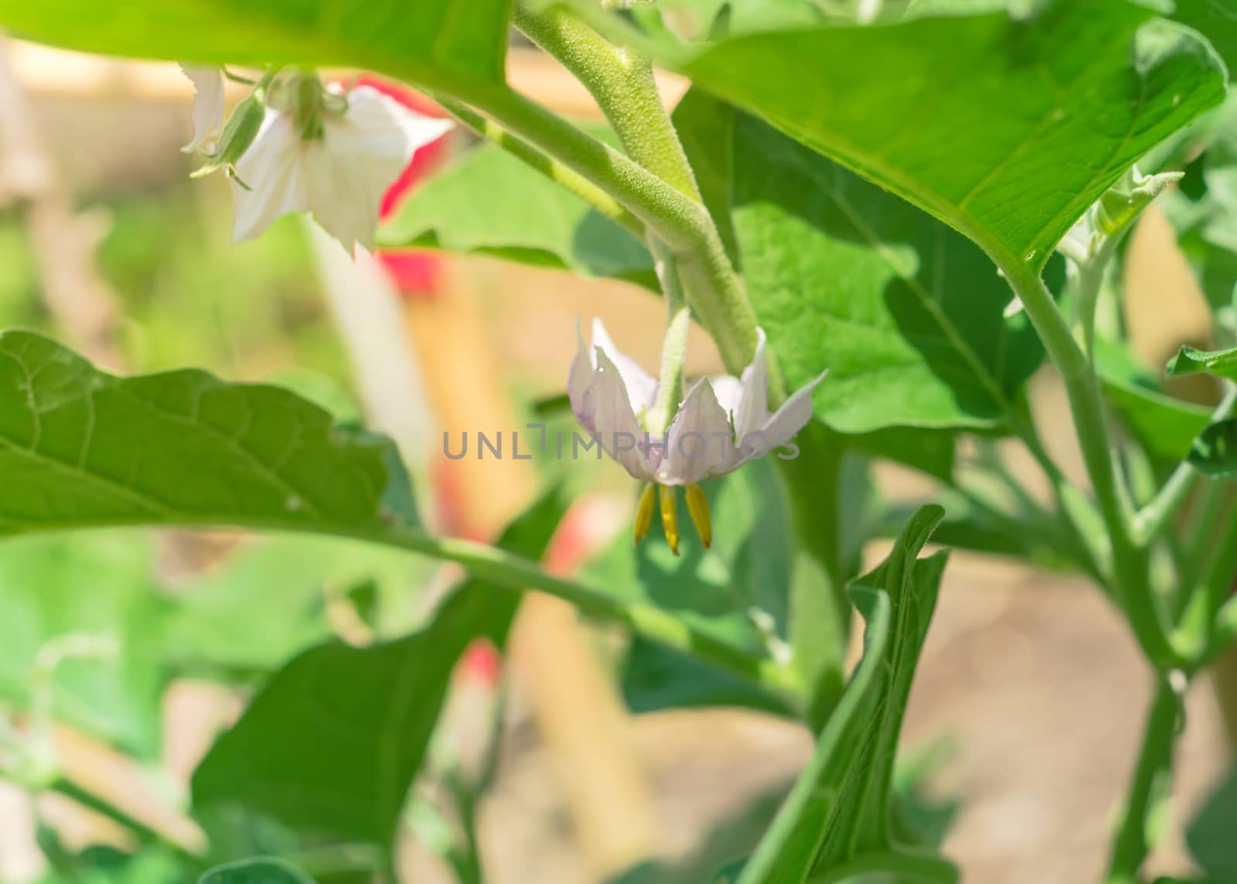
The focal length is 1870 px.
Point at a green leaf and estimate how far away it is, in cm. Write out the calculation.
Pixel: (359, 715)
Edges: (195, 809), (562, 511)
Size in pixels = √((562 - 195)² + (809 - 511)²) = 473 px
Real size ≈ 10.9 cm
Distance from the camera = focal length · real size / size in pixels = 1870 · 10.9 / 473 = 43.1 cm
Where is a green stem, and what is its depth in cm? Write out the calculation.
Pixel: (1098, 461)
Edges: (1027, 264), (1164, 669)
Size in pixels = √((1164 - 1027)² + (669 - 264)²) = 428 px
Real size ≈ 7.6 cm
Distance from the camera = focal length · real size / size in pixels = 1870 · 7.6 / 428 = 33.2 cm
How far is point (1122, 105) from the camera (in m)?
0.261
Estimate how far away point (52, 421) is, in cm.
33.0
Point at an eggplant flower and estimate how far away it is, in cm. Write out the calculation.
Pixel: (688, 434)
Edges: (572, 409), (782, 446)
Size in pixels = √((782 - 572)² + (446 - 409)²) = 213 px
Real size ≈ 3.5 cm
Distance from the camera = focal length · real size / size in pixels = 1870 · 3.5 / 213 = 30.7 cm
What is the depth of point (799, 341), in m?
0.332
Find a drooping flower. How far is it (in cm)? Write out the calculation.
Pixel: (308, 151)
Edges: (195, 134), (407, 164)
Size in pixels = √((407 - 195)² + (164 - 134)²) = 214 px
Real size ≈ 3.8 cm
Distance from the camera = focal length · real size / size in pixels = 1870 · 3.8 / 214 = 33.2 cm
